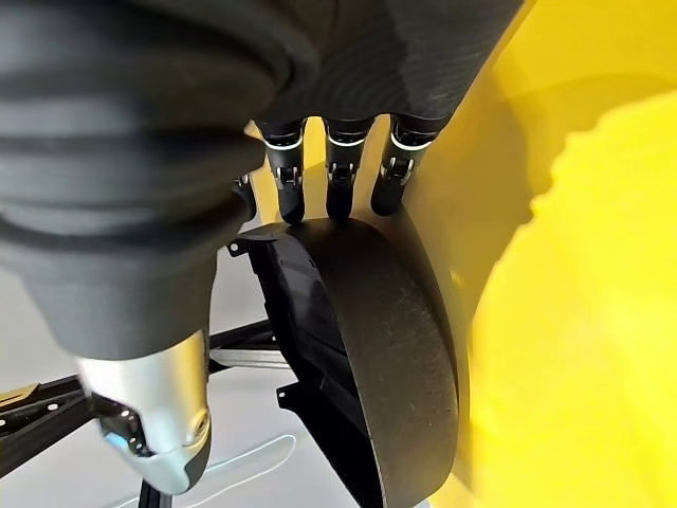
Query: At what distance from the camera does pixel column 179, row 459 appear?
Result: 8.2 cm
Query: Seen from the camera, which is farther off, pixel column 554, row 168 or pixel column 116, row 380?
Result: Pixel column 554, row 168
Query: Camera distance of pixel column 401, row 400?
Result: 13.1 cm
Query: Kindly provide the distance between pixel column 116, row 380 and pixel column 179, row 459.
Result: 3.1 cm
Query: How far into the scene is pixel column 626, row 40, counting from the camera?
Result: 6.6 cm
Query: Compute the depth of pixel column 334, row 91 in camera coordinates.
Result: 7.6 cm
